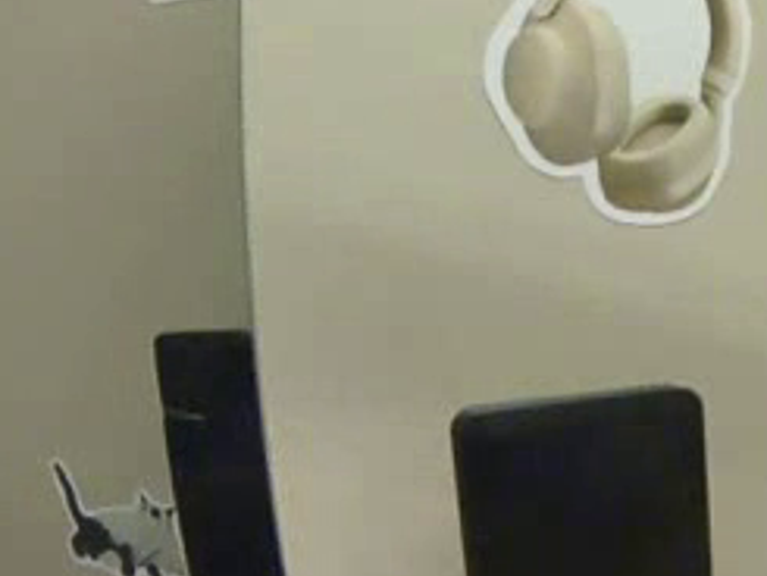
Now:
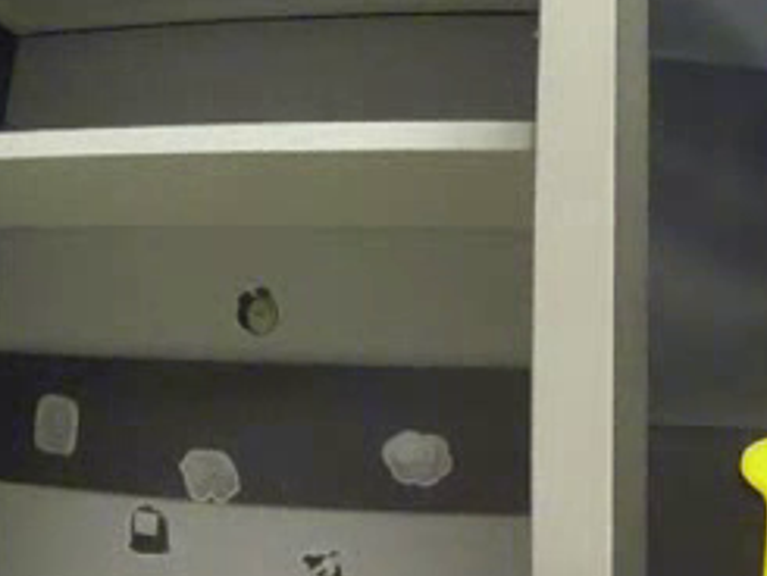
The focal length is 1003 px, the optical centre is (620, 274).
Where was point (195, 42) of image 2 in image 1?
out of view
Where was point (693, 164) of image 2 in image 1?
out of view
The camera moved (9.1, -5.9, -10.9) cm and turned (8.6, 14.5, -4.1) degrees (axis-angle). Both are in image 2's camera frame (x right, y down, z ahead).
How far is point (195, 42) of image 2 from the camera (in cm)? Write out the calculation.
Same point in image 1: out of view, so can't triangulate
Estimated depth ≈ 70.0 cm
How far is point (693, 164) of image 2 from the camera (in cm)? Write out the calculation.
Same point in image 1: out of view, so can't triangulate
Estimated depth ≈ 93.4 cm
